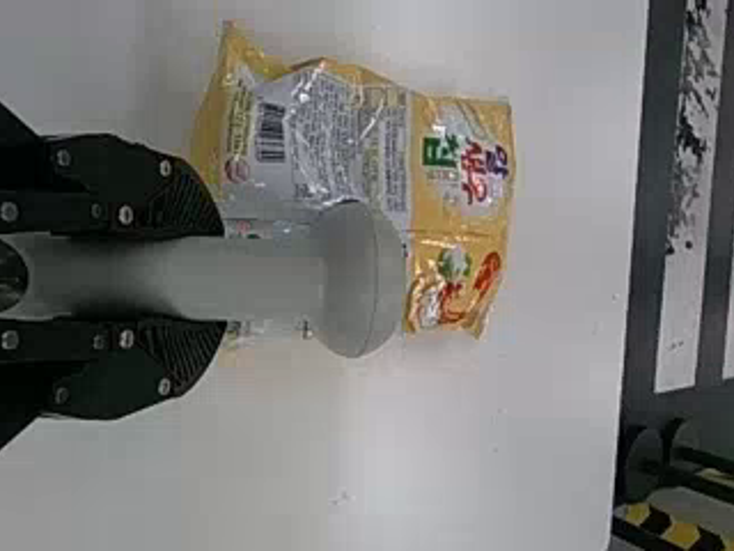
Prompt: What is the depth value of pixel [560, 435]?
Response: 0.514 metres

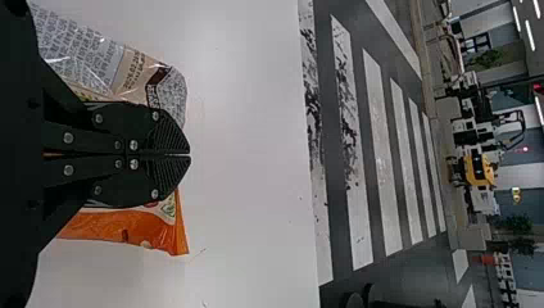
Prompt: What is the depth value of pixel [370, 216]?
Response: 2.538 metres

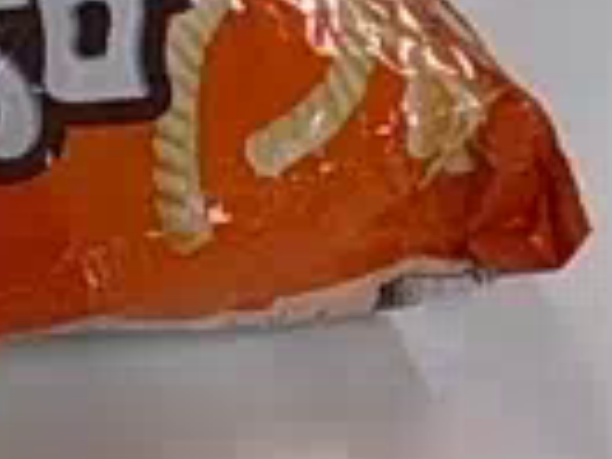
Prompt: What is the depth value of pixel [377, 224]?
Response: 0.233 metres

